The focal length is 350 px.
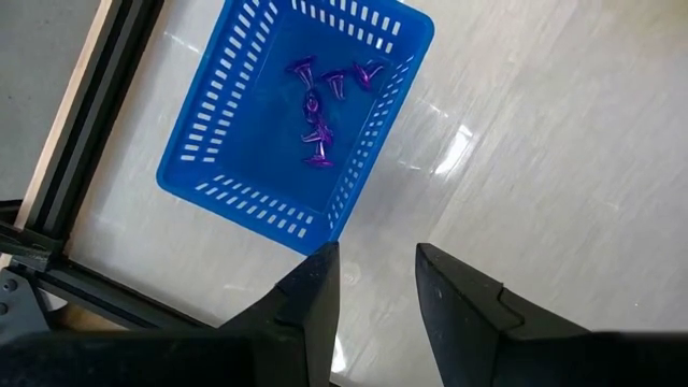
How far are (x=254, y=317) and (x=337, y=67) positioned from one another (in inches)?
8.44

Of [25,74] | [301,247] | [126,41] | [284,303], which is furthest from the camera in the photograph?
[25,74]

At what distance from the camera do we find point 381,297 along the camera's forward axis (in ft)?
0.886

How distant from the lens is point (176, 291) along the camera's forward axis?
273 mm

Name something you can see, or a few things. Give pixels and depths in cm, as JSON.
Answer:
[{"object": "blue basket", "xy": [215, 161], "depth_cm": 24.6}]

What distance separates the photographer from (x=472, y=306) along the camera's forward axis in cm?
6.8

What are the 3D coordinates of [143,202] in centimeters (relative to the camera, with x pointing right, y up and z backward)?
(-15.6, -0.4, -26.5)

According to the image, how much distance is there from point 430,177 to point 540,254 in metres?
0.103

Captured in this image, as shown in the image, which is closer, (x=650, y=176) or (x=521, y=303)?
(x=521, y=303)

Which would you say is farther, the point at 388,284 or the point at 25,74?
the point at 25,74

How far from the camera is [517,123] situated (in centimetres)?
25.1

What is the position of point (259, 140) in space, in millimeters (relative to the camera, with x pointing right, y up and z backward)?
(-63, 41, -251)

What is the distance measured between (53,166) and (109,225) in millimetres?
56

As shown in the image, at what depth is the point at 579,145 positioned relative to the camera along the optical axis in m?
0.252

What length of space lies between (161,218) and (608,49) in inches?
13.80

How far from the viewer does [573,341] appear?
43 mm

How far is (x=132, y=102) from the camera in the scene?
0.256 metres

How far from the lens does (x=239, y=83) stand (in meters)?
0.231
